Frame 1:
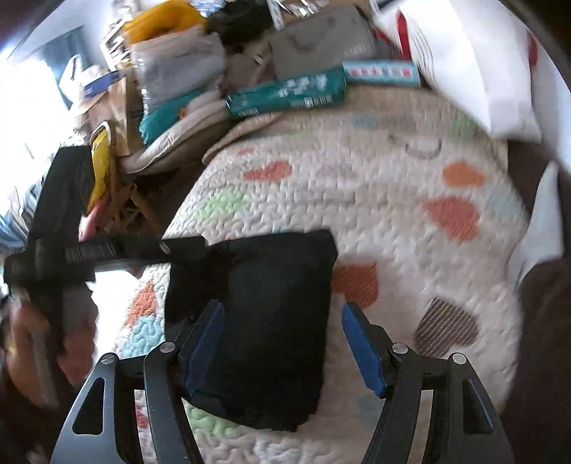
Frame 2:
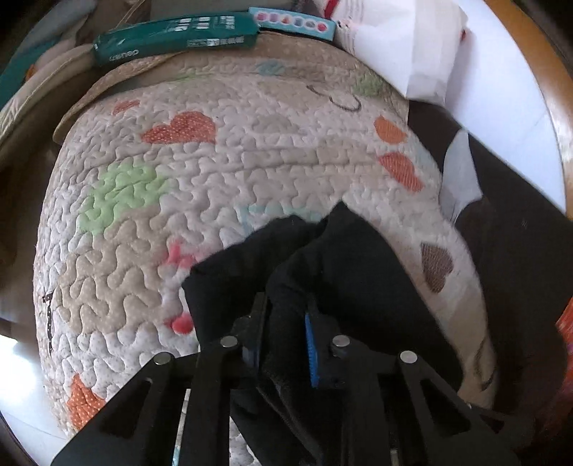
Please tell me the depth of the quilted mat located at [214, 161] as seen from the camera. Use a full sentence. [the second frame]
The scene depth at the quilted mat located at [214, 161] is 21.6 centimetres.
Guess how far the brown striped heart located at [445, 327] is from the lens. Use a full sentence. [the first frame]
From where the picture was taken, the brown striped heart located at [445, 327] is about 17.0 centimetres away.
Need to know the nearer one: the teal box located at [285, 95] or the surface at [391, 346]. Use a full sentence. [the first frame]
Measured from the camera, the closer of the teal box located at [285, 95] and the surface at [391, 346] is the surface at [391, 346].
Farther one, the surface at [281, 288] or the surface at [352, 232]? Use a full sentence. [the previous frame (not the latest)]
As for the surface at [281, 288] and the surface at [352, 232], the farther away is the surface at [352, 232].
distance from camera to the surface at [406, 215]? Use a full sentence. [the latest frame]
The image puts the surface at [406, 215] at a depth of 27.1 centimetres.
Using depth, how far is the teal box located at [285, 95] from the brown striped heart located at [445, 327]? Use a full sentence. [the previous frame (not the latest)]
Going straight from the teal box located at [285, 95] to the brown striped heart located at [445, 327] covers 55.4 centimetres.
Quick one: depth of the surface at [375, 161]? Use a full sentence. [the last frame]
The image puts the surface at [375, 161] at a depth of 29.4 centimetres.
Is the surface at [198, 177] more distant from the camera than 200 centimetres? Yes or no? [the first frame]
No.
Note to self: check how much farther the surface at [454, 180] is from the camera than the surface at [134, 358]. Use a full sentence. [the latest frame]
The additional distance from the camera to the surface at [454, 180], beyond the surface at [134, 358], is 20.0 centimetres.
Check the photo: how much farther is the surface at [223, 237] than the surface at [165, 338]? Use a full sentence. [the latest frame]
The distance from the camera to the surface at [223, 237] minus the distance to the surface at [165, 338] comes out to 5.4 centimetres.
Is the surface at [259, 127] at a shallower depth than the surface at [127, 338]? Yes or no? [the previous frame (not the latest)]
No.
